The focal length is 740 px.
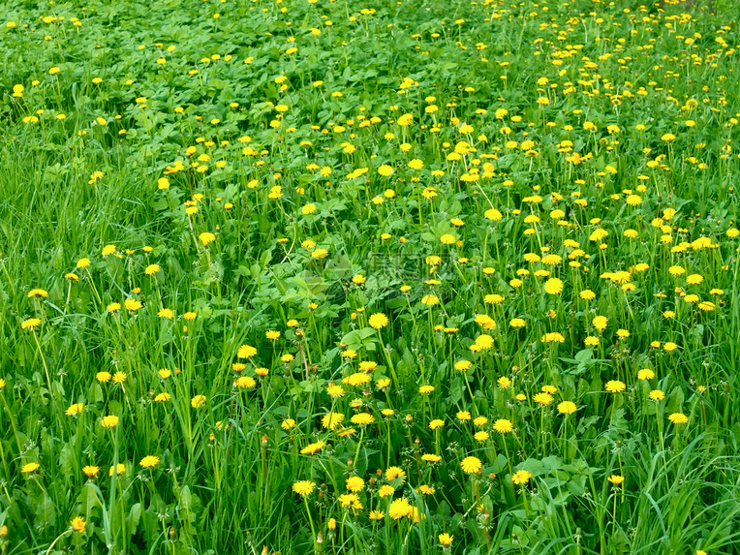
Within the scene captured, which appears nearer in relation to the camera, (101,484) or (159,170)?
(101,484)

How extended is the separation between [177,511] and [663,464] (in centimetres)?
137

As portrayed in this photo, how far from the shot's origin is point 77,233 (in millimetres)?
3434

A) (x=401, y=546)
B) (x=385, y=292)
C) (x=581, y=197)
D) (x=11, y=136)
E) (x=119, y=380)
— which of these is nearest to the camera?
(x=401, y=546)

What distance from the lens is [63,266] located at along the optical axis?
3201 millimetres

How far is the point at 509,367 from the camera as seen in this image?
2663mm

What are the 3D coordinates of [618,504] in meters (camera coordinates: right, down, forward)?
(0.70, 0.64, 2.06)

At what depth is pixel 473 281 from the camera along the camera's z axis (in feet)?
9.97

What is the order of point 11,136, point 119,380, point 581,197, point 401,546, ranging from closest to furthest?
point 401,546, point 119,380, point 581,197, point 11,136

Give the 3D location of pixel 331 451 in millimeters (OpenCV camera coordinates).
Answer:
(-111, 508, 2144)

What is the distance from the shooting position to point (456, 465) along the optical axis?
2249mm

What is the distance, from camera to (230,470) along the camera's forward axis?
217cm

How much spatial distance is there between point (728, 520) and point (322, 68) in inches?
162

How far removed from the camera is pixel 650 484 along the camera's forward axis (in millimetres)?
1941

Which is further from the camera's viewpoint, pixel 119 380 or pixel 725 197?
pixel 725 197

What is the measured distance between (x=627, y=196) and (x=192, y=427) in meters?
2.55

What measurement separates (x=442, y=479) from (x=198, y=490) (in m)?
0.72

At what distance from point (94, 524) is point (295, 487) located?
1.83 feet

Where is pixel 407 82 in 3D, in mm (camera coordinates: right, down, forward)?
(240, -1253, 4732)

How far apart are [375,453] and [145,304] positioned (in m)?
1.23

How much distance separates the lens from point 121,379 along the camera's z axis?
241cm

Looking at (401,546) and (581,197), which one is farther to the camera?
(581,197)

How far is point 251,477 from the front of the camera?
220 centimetres
